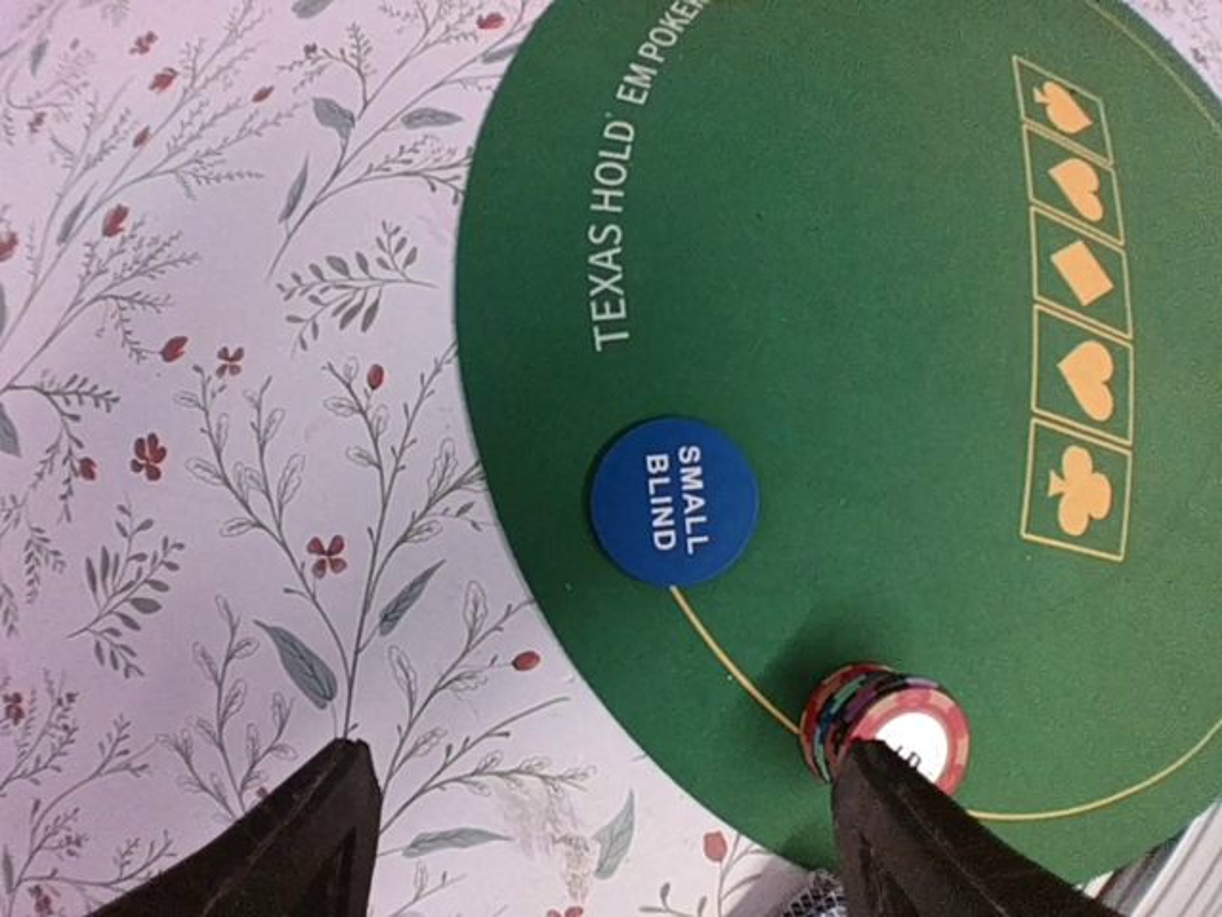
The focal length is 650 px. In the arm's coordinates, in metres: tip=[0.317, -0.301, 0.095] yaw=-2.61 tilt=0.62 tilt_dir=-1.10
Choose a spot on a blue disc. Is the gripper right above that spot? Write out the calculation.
Blue disc: at (673, 495)
Where the gripper would land: (595, 680)
Offset right in the picture ≈ 0.023 m
Offset up in the picture ≈ 0.054 m
Picture right, in the arm's axes = (cos(yaw), sin(yaw)) = (cos(-2.61), sin(-2.61)) = (-0.862, -0.507)
Picture up, in the arm's axes = (-sin(yaw), cos(yaw)) = (0.507, -0.862)
Move = offset right × picture right + offset up × picture up = 0.023 × (-0.862, -0.507) + 0.054 × (0.507, -0.862) = (0.008, -0.058) m
Target = tip + move = (0.317, -0.301) + (0.008, -0.058) = (0.325, -0.359) m
Distance to move = √(0.008² + (-0.058)²) = 0.059 m
Lined up (within 0.02 m)? 0.059 ≥ 0.02, so no
